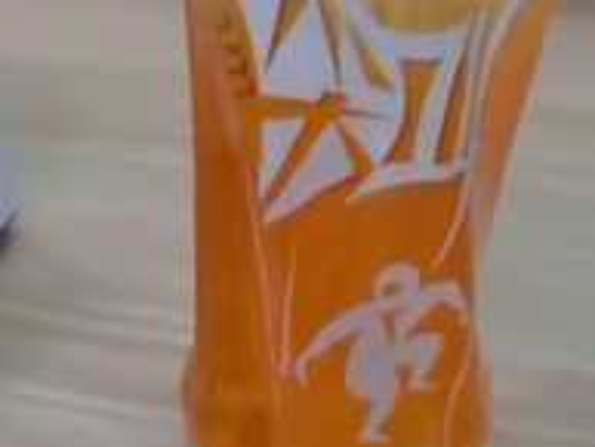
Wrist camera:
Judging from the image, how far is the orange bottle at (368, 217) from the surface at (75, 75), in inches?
10.9 in
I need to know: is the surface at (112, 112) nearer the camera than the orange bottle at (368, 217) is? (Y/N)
N
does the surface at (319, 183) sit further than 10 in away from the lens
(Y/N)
N
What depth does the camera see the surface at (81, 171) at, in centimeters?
36.2 cm
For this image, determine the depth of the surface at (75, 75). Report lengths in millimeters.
417 mm
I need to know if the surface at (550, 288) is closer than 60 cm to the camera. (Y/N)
Y
